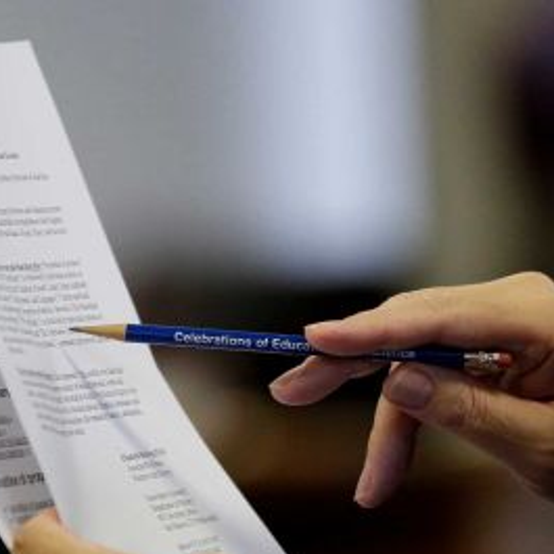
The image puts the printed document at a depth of 91cm.
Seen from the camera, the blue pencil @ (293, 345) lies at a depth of 93cm.
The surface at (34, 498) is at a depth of 90cm.
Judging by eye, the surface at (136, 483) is 91cm from the camera.
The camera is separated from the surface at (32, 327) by 91cm.
